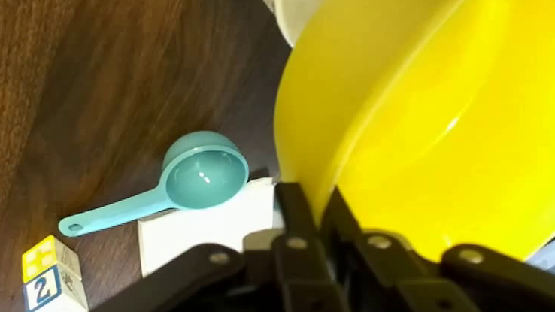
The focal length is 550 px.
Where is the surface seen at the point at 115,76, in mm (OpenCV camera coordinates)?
(-103, -51, 341)

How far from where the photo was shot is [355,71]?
5.85 inches

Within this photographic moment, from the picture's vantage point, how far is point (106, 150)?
37.2cm

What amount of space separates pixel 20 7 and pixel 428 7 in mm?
241

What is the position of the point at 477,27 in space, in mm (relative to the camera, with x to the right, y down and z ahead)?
(79, -52, 236)

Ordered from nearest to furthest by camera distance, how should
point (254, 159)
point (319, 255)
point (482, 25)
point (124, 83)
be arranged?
1. point (319, 255)
2. point (482, 25)
3. point (124, 83)
4. point (254, 159)

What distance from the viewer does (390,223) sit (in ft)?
0.824

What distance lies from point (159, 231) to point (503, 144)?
0.890ft

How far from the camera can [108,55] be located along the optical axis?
0.331 m

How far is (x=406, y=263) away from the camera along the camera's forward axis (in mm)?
123

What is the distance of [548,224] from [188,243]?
285 millimetres

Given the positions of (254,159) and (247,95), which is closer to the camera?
(247,95)

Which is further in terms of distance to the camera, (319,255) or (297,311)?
(319,255)

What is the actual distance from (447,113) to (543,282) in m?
0.147

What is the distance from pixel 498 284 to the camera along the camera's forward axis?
0.385 feet

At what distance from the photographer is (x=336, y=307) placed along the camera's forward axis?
9.8 centimetres

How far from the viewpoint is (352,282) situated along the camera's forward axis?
0.130 meters

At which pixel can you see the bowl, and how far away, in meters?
[477, 113], 0.257 meters
